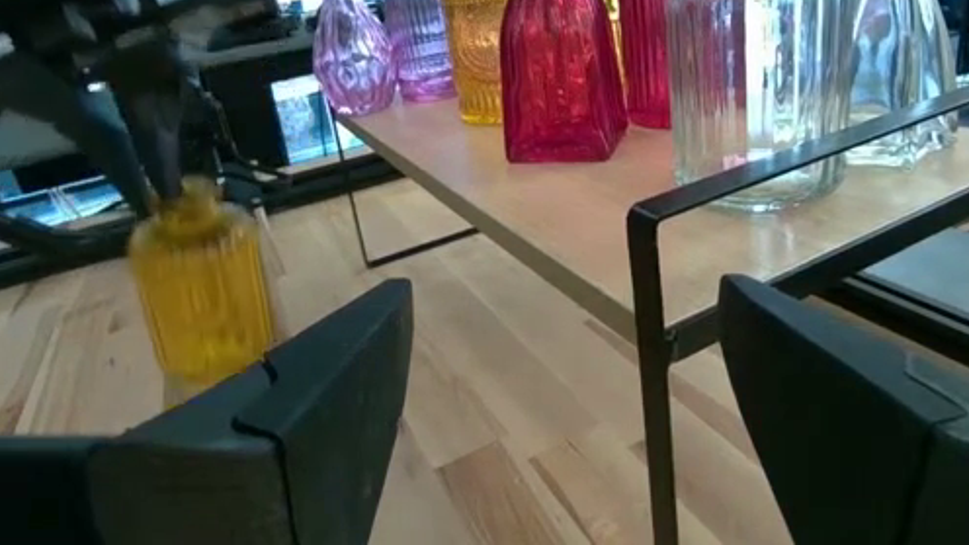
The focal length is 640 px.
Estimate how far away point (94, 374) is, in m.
0.456
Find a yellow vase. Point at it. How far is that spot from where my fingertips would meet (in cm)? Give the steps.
Where the fingertips would meet: at (569, 303), depth ≈ 10.9 cm
Yellow vase: at (206, 292), depth ≈ 30.8 cm
Forward = object depth - fingertip depth = 30.8 - 10.9 = 19.9 cm
Right of the fingertips ≈ -15.8 cm
Down from the fingertips ≈ 2.8 cm
Total distance = √(forward² + right² + down²) = √(19.9² + (-15.8)² + 2.8²) = 25.6 cm
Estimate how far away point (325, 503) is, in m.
0.070
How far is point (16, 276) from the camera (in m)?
0.635
